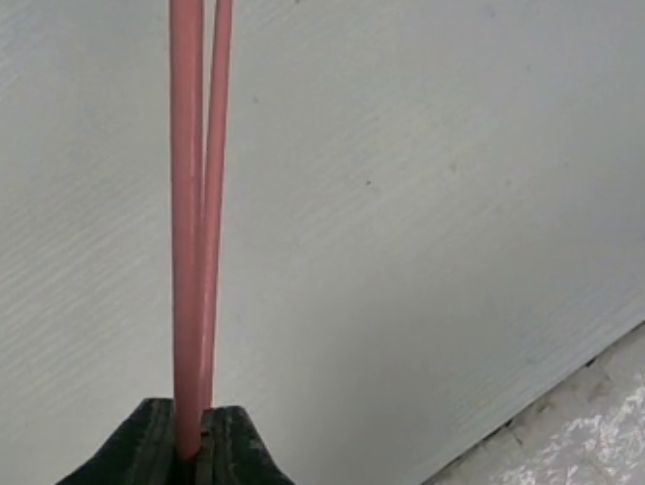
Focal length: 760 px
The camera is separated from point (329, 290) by 12.0 inches.
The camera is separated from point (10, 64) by 10.4 inches.
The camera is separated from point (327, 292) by 12.0 inches.
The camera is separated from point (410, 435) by 12.6 inches.
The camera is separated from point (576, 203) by 13.0 inches.
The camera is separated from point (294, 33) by 11.5 inches.
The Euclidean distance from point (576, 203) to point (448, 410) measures 3.9 inches.
